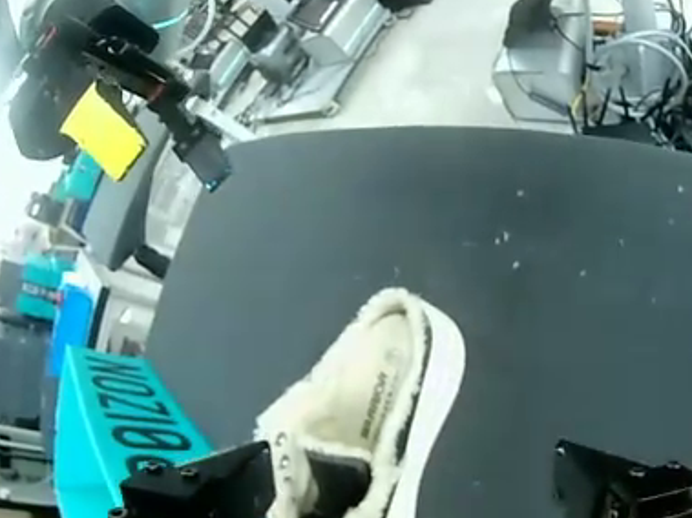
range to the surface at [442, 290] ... 0.285 m
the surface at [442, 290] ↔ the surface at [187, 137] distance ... 0.213 m
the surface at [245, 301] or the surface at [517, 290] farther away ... the surface at [245, 301]
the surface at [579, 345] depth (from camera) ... 0.207 m
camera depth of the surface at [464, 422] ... 0.237 m
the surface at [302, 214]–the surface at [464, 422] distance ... 0.283 m
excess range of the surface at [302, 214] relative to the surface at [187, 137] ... 0.205 m
